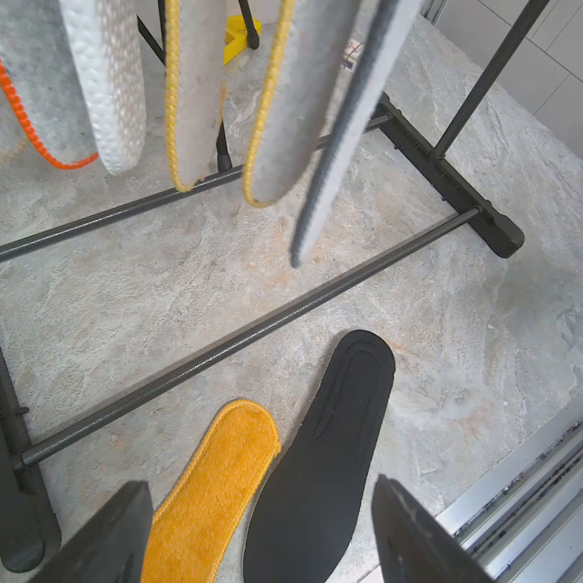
Input: 20 cm forward along the gripper axis — would that still leave it short of the fuzzy mustard insole?
Output: Nope
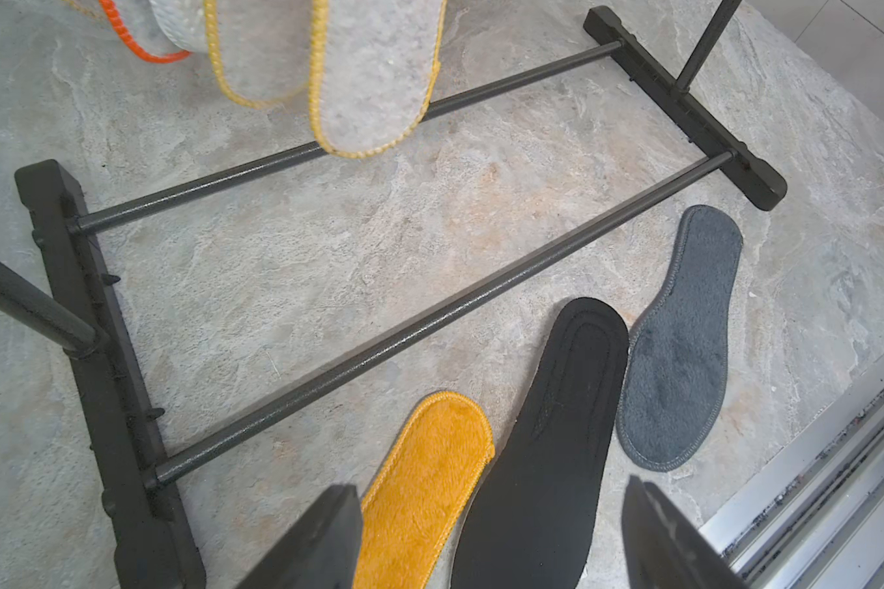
Input: 22 cm forward along the gripper axis — would that still leave it short of the fuzzy mustard insole?
Output: Nope
